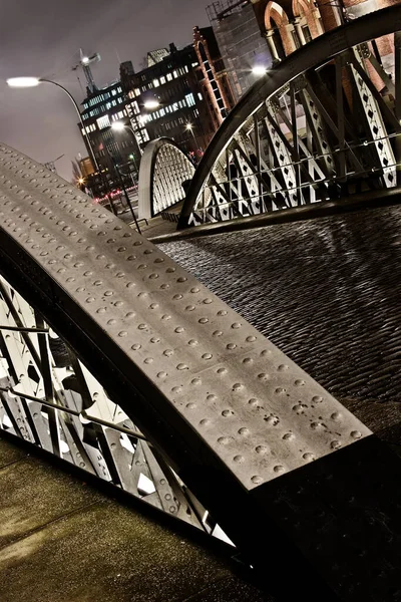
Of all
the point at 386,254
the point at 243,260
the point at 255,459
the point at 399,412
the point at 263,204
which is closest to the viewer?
the point at 255,459

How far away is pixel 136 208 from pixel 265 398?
5708cm

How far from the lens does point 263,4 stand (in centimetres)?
4866

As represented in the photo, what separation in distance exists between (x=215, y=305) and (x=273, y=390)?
504 mm

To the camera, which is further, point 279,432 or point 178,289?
point 178,289

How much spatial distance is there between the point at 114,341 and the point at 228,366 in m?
0.47

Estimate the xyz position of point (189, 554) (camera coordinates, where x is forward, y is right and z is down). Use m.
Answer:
(3.32, -0.05, 1.09)

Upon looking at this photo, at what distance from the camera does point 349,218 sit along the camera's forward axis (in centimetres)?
1301

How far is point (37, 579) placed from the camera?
3.60m

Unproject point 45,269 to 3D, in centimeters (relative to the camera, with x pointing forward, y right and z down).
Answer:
(339, -68, -14)

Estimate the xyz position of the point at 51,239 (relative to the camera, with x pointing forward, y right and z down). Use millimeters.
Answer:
(3594, -692, -287)

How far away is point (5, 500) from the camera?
16.1 feet

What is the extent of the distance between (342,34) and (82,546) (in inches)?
559

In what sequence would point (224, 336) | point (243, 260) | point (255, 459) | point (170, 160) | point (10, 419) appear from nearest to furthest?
point (255, 459), point (224, 336), point (10, 419), point (243, 260), point (170, 160)

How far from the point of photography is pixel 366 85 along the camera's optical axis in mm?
16781

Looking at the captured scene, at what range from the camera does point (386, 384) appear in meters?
5.56

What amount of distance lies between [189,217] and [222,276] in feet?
42.5

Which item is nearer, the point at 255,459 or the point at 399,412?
the point at 255,459

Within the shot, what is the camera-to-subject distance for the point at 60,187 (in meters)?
4.07

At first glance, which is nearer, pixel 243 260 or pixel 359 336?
pixel 359 336

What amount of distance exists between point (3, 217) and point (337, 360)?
3.51 meters

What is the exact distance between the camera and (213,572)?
10.1ft

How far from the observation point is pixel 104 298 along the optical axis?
315 centimetres
